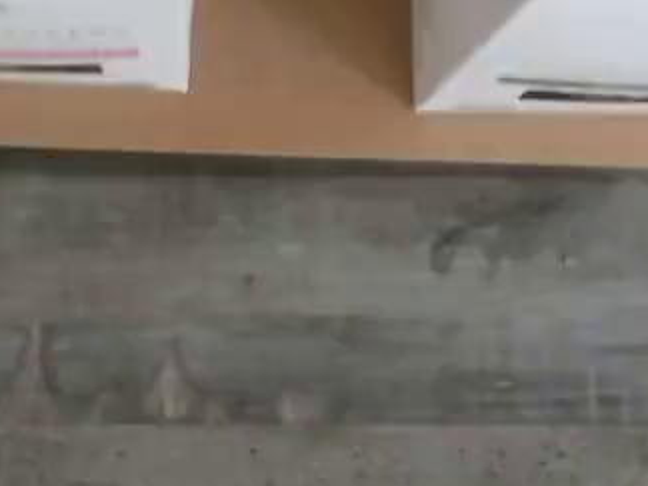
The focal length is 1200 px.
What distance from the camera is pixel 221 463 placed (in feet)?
1.482

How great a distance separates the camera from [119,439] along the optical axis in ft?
1.471

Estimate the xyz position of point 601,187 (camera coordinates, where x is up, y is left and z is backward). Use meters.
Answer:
(0.022, -0.108, -0.477)

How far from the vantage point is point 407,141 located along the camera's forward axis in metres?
0.398

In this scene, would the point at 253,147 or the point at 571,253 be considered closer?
the point at 253,147

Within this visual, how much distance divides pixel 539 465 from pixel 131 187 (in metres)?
0.188

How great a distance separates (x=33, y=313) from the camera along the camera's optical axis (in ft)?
1.473

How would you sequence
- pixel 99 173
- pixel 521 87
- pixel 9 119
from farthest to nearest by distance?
pixel 99 173 → pixel 9 119 → pixel 521 87

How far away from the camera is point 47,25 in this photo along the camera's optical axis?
0.961 ft

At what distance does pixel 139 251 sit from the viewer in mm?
455

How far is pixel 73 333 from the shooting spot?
17.71 inches

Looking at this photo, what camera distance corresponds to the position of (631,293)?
0.475 m

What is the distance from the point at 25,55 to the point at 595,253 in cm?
24.6

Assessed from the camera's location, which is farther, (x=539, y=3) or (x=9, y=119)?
(x=9, y=119)

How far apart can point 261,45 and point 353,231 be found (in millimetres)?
98

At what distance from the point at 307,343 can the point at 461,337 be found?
5.9 cm

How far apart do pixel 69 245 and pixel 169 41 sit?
0.155 metres

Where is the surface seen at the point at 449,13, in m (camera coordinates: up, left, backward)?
(0.063, -0.034, -0.332)

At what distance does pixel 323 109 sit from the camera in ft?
1.299

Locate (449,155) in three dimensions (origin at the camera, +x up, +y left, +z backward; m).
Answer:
(0.029, -0.041, -0.401)

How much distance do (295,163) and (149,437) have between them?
0.118 meters

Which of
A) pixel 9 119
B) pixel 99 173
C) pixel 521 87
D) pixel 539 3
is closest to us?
pixel 539 3
